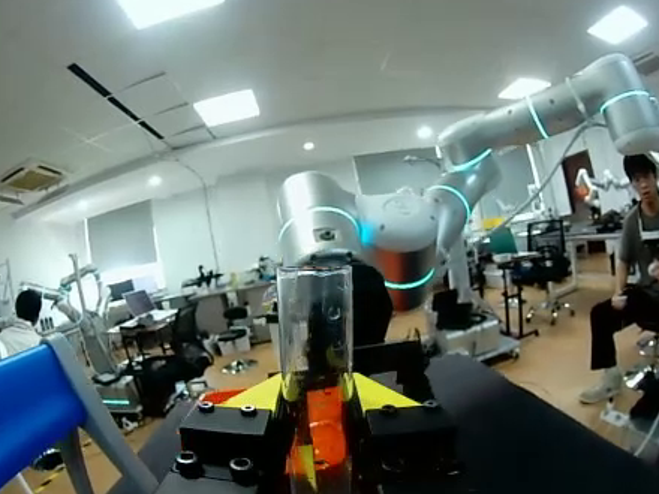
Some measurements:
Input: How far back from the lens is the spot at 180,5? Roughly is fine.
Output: 128 centimetres.
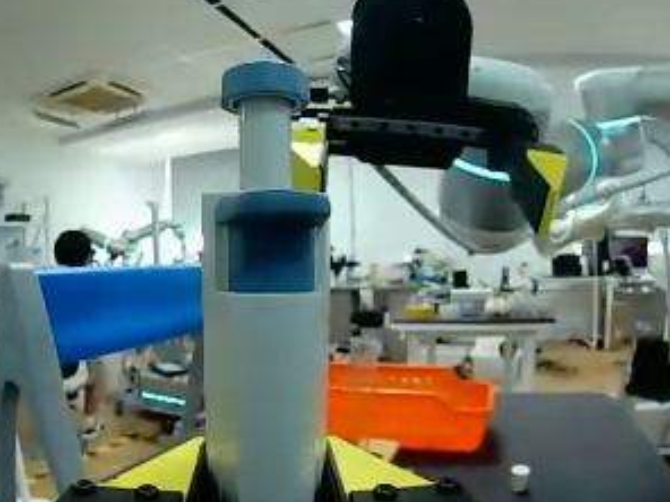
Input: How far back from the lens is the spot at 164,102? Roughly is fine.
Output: 445 centimetres.
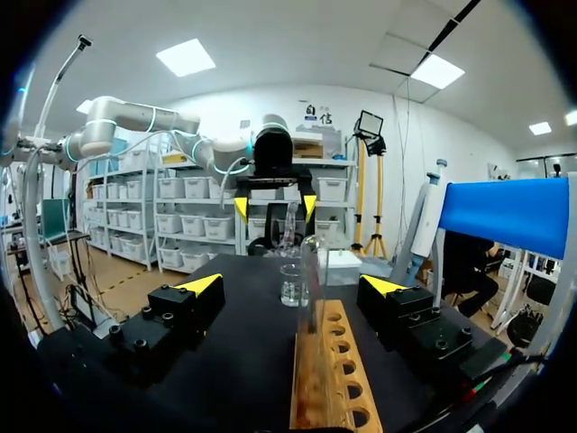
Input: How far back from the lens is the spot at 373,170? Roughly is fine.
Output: 227 centimetres.
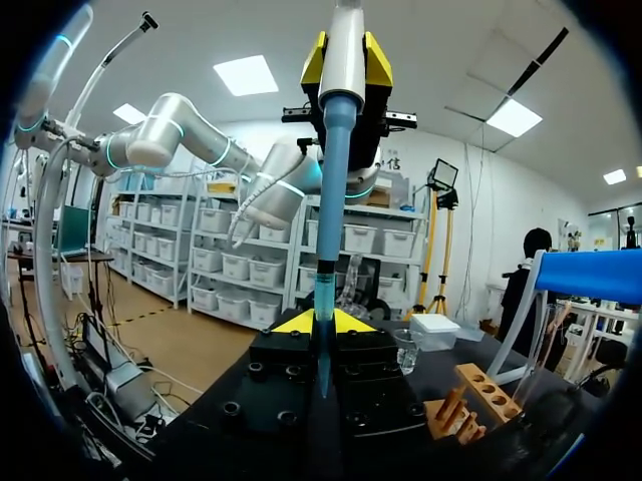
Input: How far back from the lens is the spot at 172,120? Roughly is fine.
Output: 34 centimetres.
